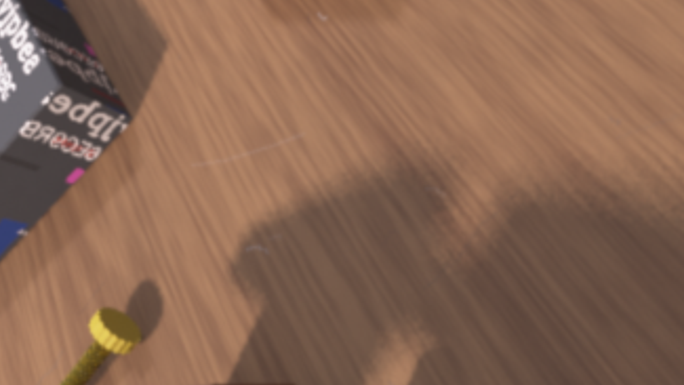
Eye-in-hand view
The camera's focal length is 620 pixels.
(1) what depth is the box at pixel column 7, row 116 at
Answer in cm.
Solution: 18.5 cm
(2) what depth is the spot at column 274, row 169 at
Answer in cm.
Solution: 17.3 cm
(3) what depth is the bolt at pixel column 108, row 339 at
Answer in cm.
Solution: 16.8 cm
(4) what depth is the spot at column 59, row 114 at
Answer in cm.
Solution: 18.5 cm
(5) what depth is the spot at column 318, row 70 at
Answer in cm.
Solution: 17.5 cm
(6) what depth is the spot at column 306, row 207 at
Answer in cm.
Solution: 16.5 cm
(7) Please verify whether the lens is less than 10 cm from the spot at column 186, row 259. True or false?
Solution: false
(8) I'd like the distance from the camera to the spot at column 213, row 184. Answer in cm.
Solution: 18.1 cm
